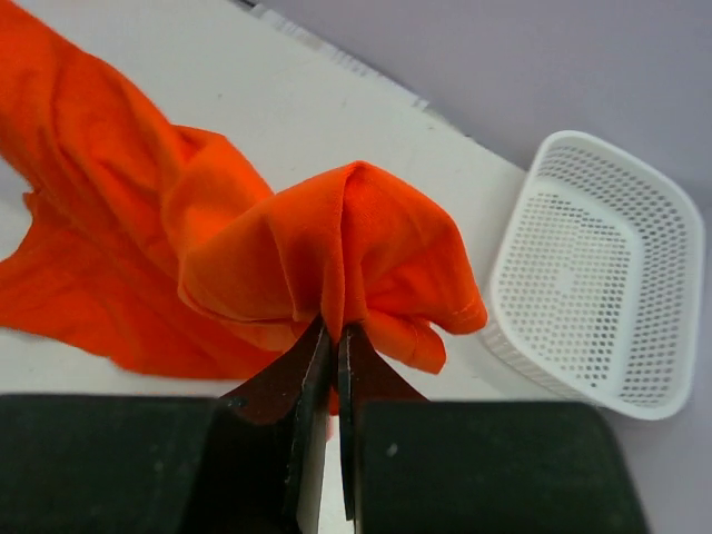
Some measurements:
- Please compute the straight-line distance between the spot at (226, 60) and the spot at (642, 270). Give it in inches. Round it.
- ~26 inches
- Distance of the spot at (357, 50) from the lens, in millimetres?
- ~687 millimetres
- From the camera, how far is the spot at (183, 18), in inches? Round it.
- ~25 inches
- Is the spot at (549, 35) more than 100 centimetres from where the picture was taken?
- no
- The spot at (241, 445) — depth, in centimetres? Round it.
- ~4 centimetres
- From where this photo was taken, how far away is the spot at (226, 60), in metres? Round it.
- ~0.63 metres
